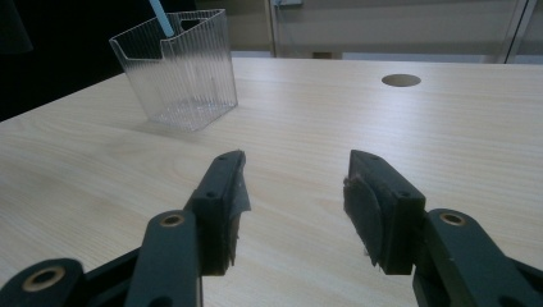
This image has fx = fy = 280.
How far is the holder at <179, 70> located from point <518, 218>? 29.8 cm
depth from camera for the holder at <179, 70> 28.0 cm
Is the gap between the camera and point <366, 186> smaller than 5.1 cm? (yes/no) no
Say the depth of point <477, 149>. 23.7 cm
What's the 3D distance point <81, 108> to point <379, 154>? 44.1 cm
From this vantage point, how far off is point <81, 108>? 43.2 cm
